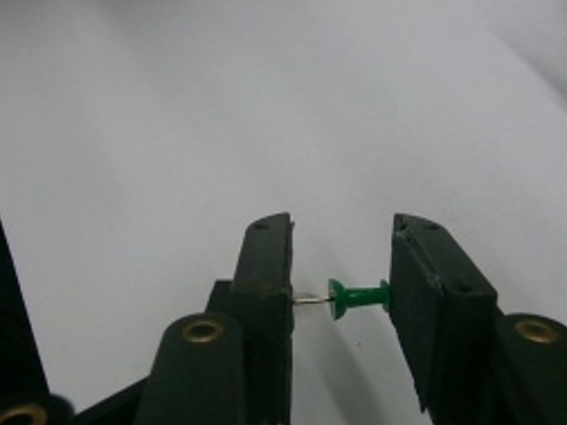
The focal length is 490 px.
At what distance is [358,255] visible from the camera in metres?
0.145

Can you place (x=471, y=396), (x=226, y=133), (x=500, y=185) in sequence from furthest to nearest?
1. (x=226, y=133)
2. (x=500, y=185)
3. (x=471, y=396)

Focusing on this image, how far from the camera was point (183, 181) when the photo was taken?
0.165 meters

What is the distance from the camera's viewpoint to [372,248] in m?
0.146

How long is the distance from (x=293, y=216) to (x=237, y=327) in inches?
3.37

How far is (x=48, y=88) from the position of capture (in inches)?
7.53

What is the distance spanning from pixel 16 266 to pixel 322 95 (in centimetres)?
11.6

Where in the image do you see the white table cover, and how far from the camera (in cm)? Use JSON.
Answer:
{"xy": [163, 124], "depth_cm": 17.7}

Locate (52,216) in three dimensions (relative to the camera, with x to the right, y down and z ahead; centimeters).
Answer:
(-7.6, 0.2, 16.3)

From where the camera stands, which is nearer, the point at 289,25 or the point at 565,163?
the point at 565,163

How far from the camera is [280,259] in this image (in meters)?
0.085

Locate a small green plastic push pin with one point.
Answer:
(356,295)

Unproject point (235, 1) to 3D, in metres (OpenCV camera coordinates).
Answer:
(-0.020, -0.087, 0.204)

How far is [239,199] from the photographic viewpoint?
0.159 m

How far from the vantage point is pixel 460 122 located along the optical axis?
0.164m

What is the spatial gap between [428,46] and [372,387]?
125 millimetres

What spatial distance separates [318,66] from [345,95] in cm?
1.7

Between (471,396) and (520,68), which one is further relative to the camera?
(520,68)

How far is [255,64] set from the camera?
186 millimetres
